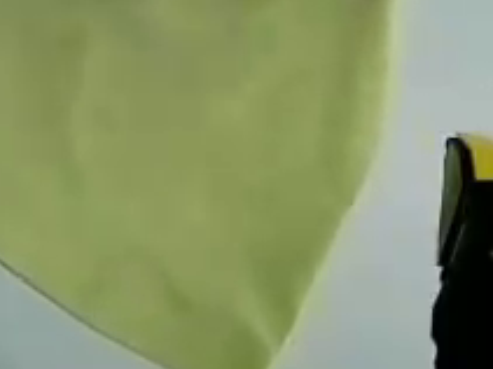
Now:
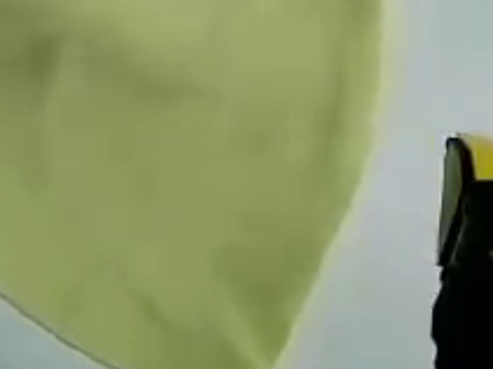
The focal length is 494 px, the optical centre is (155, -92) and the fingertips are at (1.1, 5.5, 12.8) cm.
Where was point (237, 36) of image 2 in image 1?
[251, 35]
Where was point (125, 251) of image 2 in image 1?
[142, 240]
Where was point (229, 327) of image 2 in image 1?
[242, 314]
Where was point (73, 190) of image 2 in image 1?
[95, 179]
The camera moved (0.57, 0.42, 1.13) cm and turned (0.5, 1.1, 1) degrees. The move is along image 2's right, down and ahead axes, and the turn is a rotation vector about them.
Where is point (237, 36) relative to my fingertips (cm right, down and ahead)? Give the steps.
Same point in image 1: (251, 35)
Lens distortion: small
With the camera's turn undone = (251, 35) rotated by (-0.5, -1.1, -1) degrees = (244, 38)
Shift in x = 244 − 237 = 7 px, too small to triangulate
Depth ≈ 22.2 cm
Right of the camera ≈ 3.8 cm
Down from the camera ≈ 6.0 cm
From the fingertips = (right, down, depth) − fingertips = (3.8, 6.0, 22.2) − (1.1, 5.5, 12.8) = (2.7, 0.5, 9.4) cm
Between the fingers? no
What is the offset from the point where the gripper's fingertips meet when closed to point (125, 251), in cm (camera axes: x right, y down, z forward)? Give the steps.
Same point in image 1: (142, 240)
Lens distortion: too large to triangulate
Depth ≈ 15.6 cm
Right of the camera ≈ -1.2 cm
Down from the camera ≈ 13.2 cm
From the fingertips = (right, down, depth) − fingertips = (-1.2, 13.2, 15.6) − (1.1, 5.5, 12.8) = (-2.3, 7.7, 2.8) cm
Between the fingers? no
